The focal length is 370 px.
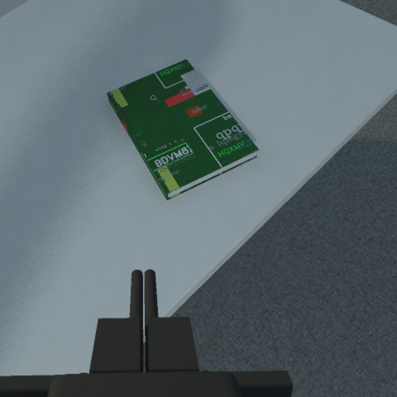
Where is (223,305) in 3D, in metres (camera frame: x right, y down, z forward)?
(0.071, 0.311, 1.107)

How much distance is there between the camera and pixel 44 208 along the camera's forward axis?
411 mm

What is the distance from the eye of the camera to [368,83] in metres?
0.502

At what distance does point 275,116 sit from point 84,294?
0.310 metres

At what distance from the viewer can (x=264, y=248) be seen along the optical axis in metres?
1.192

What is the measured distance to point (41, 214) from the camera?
408mm

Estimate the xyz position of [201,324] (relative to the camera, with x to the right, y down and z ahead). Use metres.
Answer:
(0.006, 0.361, 1.079)

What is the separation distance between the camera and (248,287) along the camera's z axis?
1133 mm

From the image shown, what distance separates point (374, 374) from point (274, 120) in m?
0.867

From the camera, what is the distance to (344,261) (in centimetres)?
117.8

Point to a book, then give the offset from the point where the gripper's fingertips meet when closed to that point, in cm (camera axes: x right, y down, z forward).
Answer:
(180, 128), offset (0.3, -12.0, 27.7)

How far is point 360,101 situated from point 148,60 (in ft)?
0.926

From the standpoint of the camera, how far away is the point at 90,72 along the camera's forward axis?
51.4 centimetres

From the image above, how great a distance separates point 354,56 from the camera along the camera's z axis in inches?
20.64
